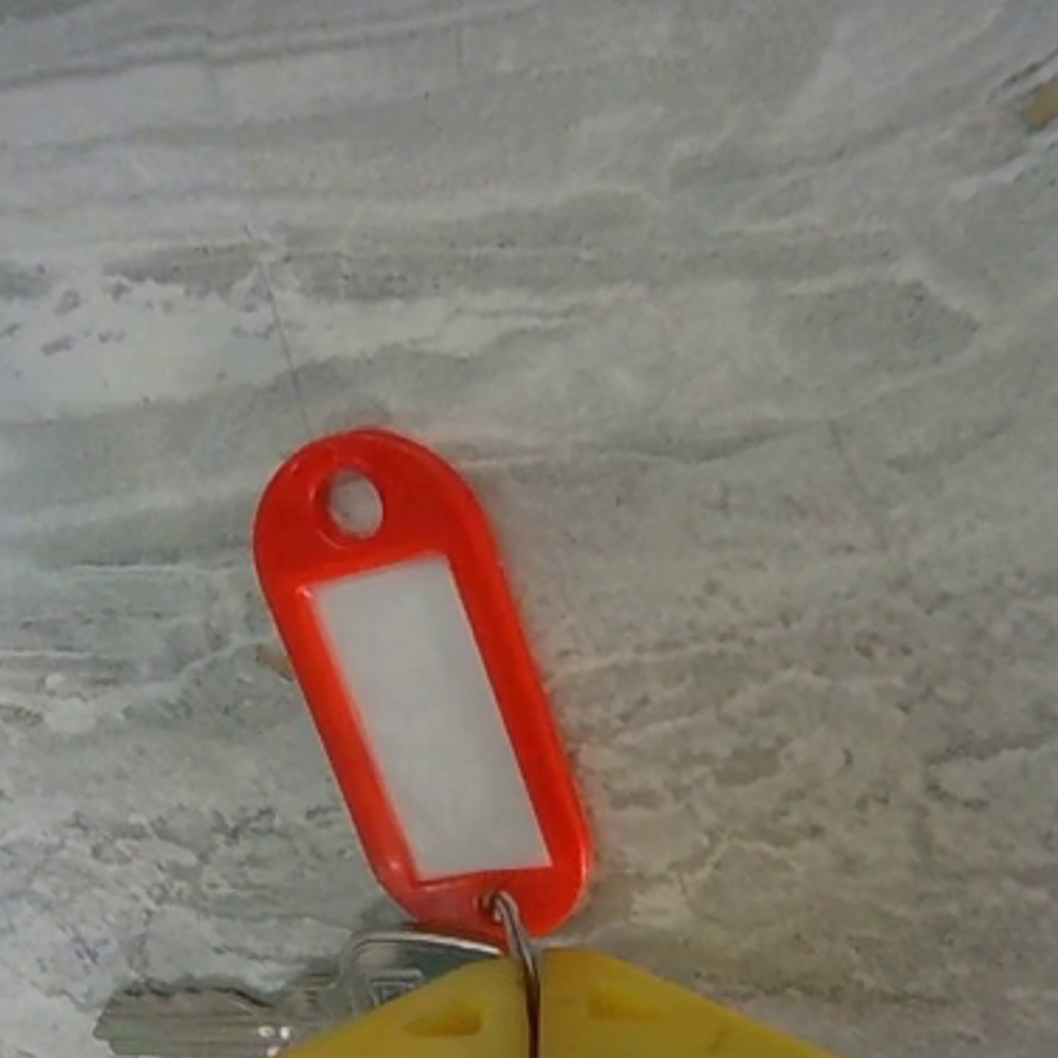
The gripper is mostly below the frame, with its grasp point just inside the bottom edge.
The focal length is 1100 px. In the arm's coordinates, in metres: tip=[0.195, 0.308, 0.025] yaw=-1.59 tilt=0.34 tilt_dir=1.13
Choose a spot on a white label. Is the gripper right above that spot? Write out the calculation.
White label: at (426, 685)
Going straight down, the gripper lands at: (561, 959)
Offset right in the picture ~ -0.012 m
Offset up in the picture ~ 0.027 m
Picture right, in the arm's axes = (cos(yaw), sin(yaw)) = (cos(-1.59), sin(-1.59)) = (-0.019, -1.000)
Picture up, in the arm's axes = (-sin(yaw), cos(yaw)) = (1.000, -0.019)
Move = offset right * picture right + offset up * picture up = -0.012 * (-0.019, -1.000) + 0.027 * (1.000, -0.019) = (0.027, 0.011) m
New position = tip + move = (0.195, 0.308) + (0.027, 0.011) = (0.222, 0.319) m
Distance to move = sqrt(0.027**2 + 0.011**2) = 0.029 m
Lined up (within 0.02 m)? 0.029 >= 0.02, so no
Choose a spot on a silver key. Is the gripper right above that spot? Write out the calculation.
Silver key: at (215, 1011)
Going straight down, the gripper lands at: (561, 959)
Offset right in the picture ~ -0.039 m
Offset up in the picture ~ -0.015 m
Picture right, in the arm's axes = (cos(yaw), sin(yaw)) = (cos(-1.59), sin(-1.59)) = (-0.019, -1.000)
Picture up, in the arm's axes = (-sin(yaw), cos(yaw)) = (1.000, -0.019)
Move = offset right * picture right + offset up * picture up = -0.039 * (-0.019, -1.000) + (-0.015) * (1.000, -0.019) = (-0.014, 0.039) m
New position = tip + move = (0.195, 0.308) + (-0.014, 0.039) = (0.181, 0.347) m
Distance to move = sqrt((-0.014)**2 + 0.039**2) = 0.041 m
Lined up (within 0.02 m)? 0.041 >= 0.02, so no
